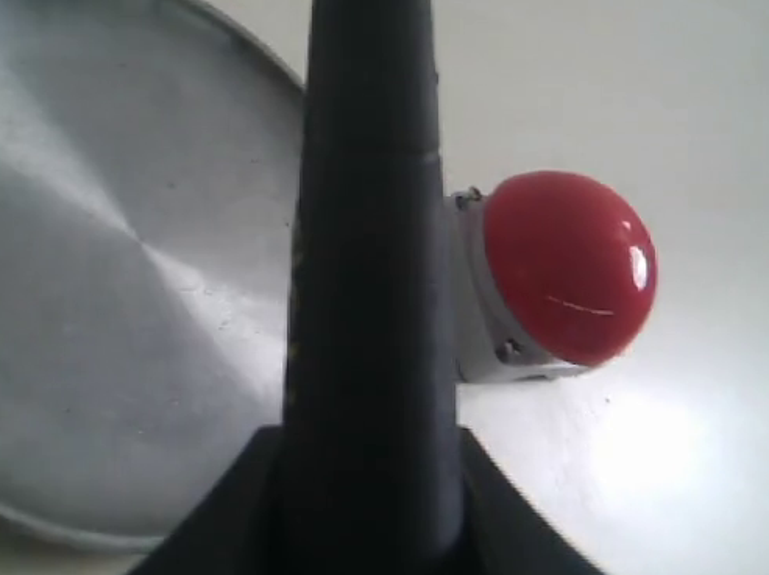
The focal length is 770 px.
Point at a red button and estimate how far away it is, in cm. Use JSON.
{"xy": [570, 250], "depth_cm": 32.2}
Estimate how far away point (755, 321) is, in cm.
55.3
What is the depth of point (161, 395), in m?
0.256
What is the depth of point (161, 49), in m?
0.300
